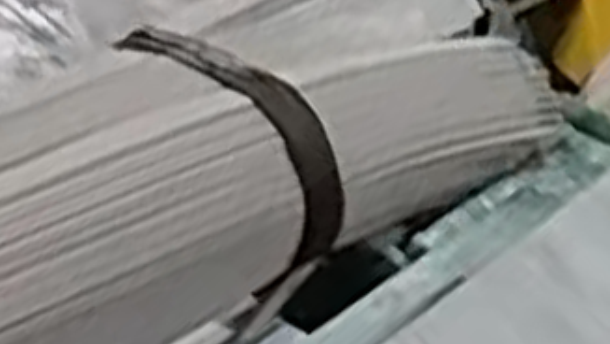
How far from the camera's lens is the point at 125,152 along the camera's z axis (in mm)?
1147

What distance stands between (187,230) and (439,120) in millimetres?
278

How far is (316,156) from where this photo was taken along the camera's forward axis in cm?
118.4

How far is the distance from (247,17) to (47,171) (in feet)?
1.04

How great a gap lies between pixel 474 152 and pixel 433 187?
50 mm

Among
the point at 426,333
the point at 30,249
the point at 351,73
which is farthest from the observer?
the point at 351,73

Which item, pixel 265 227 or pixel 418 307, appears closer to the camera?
pixel 418 307

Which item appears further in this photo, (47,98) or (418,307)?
(47,98)

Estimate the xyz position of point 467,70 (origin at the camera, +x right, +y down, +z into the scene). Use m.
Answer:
(0.155, -0.097, 1.311)

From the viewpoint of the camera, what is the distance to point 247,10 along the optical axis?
1.35m

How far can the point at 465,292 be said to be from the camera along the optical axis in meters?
1.02

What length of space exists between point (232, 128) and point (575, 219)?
302 millimetres

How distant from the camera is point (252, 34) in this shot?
1318mm

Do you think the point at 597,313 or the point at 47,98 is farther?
the point at 47,98

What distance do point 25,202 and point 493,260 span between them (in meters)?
0.38

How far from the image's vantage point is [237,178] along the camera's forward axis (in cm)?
115.2

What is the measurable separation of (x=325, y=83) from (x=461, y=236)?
24.3 centimetres

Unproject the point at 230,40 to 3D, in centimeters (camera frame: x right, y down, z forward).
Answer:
(-7.3, -12.8, 131.3)

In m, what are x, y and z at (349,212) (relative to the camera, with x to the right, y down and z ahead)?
(0.041, 0.037, 1.249)

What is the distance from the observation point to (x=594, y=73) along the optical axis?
151.7cm

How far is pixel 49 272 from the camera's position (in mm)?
1043

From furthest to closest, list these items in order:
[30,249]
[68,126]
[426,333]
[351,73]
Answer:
[351,73], [68,126], [30,249], [426,333]

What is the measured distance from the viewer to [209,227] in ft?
3.70
